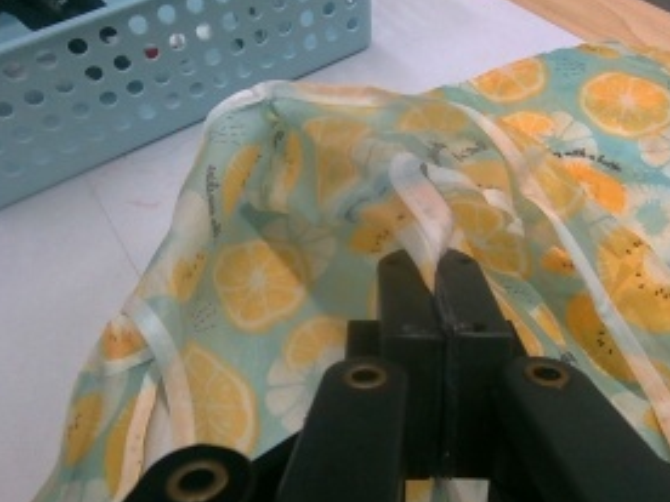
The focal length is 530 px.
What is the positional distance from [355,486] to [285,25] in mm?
298

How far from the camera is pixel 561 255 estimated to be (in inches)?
7.54

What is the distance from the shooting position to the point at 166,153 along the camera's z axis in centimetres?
31.1

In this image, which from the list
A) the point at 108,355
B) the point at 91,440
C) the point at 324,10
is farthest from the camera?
the point at 324,10

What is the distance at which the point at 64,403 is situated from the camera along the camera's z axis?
22.8cm

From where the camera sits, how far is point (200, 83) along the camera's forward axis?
1.004 ft

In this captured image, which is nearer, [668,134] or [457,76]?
[668,134]

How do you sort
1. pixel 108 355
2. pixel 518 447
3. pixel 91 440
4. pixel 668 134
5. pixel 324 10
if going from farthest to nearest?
pixel 324 10 → pixel 668 134 → pixel 108 355 → pixel 91 440 → pixel 518 447

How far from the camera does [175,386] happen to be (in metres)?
0.217

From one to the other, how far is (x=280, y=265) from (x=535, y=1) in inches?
11.96

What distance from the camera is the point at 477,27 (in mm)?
347

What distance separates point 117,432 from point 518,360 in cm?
18.6

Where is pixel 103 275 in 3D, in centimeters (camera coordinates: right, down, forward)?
(-11.2, 1.2, 26.6)

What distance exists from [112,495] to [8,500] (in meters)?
0.042

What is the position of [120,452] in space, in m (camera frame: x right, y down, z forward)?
(-0.082, 0.078, 0.208)

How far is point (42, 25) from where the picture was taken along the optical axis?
0.950 feet

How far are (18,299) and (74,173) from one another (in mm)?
79

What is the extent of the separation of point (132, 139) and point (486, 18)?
241 millimetres

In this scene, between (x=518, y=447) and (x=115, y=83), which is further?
(x=115, y=83)

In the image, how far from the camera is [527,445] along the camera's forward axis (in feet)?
0.201

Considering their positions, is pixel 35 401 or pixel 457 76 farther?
pixel 457 76

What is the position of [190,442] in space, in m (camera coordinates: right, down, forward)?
(-0.055, 0.074, 0.205)

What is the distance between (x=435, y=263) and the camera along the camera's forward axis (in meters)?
0.105
